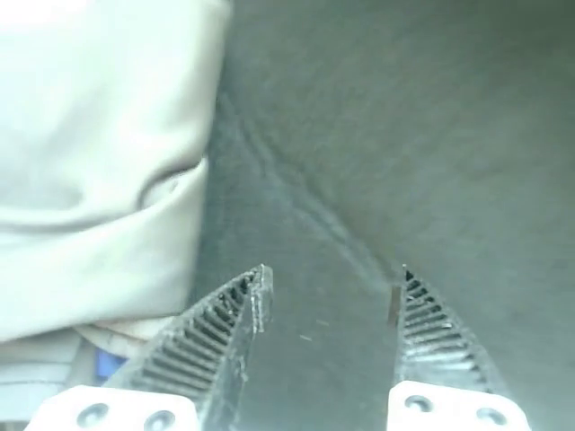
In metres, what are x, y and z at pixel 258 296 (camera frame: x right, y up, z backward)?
(-0.007, -0.025, -0.118)

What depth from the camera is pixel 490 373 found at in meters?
0.085

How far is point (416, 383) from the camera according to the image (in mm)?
79

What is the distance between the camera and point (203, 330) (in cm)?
9.9

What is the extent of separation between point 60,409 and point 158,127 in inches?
6.87

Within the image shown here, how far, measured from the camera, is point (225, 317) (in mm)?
104

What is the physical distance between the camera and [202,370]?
8.9 cm

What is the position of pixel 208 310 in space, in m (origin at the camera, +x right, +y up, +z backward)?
(-0.019, -0.026, -0.104)

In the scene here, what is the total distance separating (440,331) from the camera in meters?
0.095

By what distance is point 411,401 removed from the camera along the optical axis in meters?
0.077

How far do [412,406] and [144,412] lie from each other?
4.9cm

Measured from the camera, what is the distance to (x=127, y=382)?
3.26 inches

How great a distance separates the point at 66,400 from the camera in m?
0.074

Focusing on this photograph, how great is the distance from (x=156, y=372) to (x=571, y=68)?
0.736 feet

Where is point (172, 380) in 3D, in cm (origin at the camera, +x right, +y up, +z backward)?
(-2.3, -3.6, -8.6)

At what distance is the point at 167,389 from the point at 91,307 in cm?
12.9

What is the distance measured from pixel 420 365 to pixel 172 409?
0.170 feet

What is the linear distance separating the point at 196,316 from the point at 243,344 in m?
0.014
